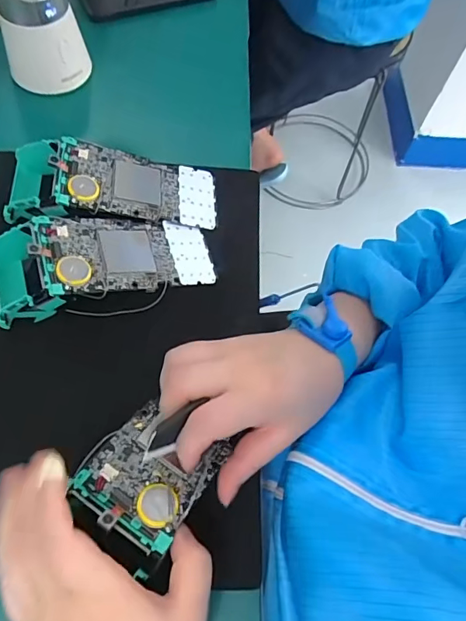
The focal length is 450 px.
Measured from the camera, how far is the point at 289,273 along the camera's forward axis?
1.270 m

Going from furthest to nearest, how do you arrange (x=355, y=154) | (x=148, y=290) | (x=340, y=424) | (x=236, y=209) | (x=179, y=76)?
(x=355, y=154) > (x=179, y=76) > (x=236, y=209) > (x=148, y=290) > (x=340, y=424)

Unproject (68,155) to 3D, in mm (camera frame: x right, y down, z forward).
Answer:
(-137, -130, 378)

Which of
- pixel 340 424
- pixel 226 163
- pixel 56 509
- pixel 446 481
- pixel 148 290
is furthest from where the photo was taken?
pixel 226 163

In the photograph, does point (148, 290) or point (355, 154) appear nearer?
point (148, 290)

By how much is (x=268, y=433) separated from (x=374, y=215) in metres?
1.237

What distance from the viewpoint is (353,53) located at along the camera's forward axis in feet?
2.543

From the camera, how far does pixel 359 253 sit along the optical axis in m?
0.370

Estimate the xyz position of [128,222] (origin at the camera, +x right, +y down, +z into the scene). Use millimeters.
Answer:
(-87, -74, 378)

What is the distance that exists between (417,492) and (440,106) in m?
1.146

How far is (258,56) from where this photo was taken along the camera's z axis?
30.54 inches

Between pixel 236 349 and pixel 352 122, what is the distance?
117.0cm

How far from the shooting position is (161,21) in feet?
1.811

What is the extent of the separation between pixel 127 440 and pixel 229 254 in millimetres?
186

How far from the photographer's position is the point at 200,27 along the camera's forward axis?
0.590 metres

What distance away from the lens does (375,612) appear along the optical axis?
223 millimetres

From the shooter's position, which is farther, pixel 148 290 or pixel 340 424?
pixel 148 290

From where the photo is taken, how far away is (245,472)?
0.281m

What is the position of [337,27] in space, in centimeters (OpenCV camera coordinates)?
(17.6, -47.5, 75.6)

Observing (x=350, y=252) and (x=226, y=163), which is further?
(x=226, y=163)

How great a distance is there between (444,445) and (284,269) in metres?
1.012

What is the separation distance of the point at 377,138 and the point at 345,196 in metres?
0.171

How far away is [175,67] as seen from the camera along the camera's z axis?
2.129 feet
